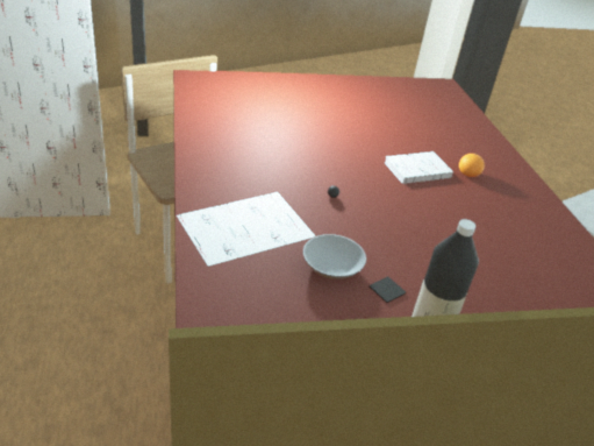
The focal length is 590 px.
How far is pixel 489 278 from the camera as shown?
1463mm

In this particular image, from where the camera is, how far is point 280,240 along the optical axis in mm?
1490

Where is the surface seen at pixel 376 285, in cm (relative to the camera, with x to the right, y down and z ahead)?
(18.6, 14.8, 138.8)

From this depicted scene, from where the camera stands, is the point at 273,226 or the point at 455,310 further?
the point at 273,226

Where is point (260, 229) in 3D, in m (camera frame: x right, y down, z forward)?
(-0.093, 0.018, 1.515)

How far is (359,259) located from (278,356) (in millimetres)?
487

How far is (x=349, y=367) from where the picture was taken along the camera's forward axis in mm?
1050

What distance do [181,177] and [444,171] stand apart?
794 mm

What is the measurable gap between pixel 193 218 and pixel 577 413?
1001 millimetres

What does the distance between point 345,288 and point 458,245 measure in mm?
352

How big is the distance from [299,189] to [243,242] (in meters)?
0.296

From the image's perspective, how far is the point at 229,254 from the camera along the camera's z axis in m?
1.426

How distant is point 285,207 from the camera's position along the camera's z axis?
160.3cm

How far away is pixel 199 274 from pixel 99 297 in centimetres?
131.0

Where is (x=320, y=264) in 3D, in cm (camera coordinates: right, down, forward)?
(5.6, 10.1, 142.7)

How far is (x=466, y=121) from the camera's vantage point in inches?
84.66

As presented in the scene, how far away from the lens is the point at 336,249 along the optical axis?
57.73 inches

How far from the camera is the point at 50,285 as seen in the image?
2521mm

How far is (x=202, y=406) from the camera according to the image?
1049 mm
